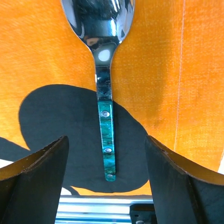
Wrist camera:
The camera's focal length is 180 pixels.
Prompt: Now determine: the teal handle located at <107, 136> or the surface at <100, 72>, which is farther from the camera?
Response: The teal handle located at <107, 136>.

Prompt: How far into the scene is the surface at <108, 199>, counting from the camera, in mm?
Response: Approximately 253 millimeters.

Prompt: Checking: how far is the teal handle located at <107, 136> from the surface at <206, 35>, in mm?
Response: Approximately 108 millimeters.

Prompt: How far is the surface at <54, 170> from me, looking through this camera, in mm?
Response: Approximately 108 millimeters.

Prompt: For the surface at <97, 92> and the surface at <206, 35>, whose distance to the camera is larger?
Response: The surface at <97, 92>.

